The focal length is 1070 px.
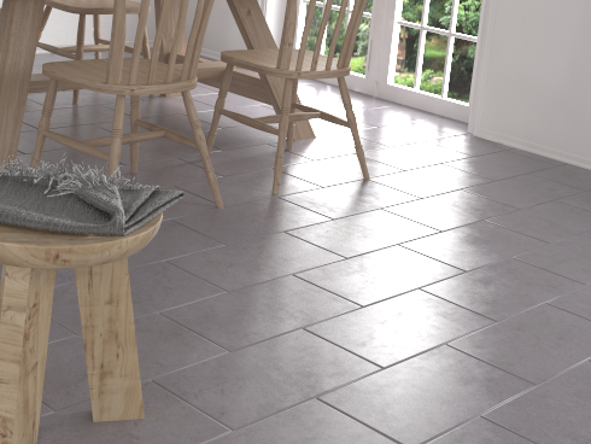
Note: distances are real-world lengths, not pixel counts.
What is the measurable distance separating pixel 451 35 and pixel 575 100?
0.95 metres

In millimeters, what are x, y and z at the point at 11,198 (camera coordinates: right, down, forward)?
(-589, -52, 2313)

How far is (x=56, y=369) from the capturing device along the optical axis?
265 centimetres

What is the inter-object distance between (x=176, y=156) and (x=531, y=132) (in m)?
1.75

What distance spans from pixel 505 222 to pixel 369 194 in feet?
1.82

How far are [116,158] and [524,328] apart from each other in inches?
56.9

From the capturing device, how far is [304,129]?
16.3 feet

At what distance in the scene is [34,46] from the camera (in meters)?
4.05

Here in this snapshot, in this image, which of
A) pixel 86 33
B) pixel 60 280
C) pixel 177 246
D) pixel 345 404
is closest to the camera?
pixel 345 404

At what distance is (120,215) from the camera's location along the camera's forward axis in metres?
2.20

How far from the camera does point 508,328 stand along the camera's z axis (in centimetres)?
307

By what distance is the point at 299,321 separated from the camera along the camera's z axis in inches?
119

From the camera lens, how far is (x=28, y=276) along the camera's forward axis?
217 centimetres

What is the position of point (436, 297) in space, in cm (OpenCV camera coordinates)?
(43, 23, 326)

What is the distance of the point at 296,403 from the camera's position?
2.57m

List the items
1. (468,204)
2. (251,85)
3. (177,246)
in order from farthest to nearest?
(251,85) → (468,204) → (177,246)

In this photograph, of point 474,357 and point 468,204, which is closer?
point 474,357

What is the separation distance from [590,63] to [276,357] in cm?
268

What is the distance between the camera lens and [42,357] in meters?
2.29

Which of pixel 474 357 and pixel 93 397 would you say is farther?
pixel 474 357

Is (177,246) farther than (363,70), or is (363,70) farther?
(363,70)

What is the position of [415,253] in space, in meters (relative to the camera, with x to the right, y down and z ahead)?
(0.41, 0.11, 3.61)

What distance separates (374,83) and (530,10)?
1265 millimetres
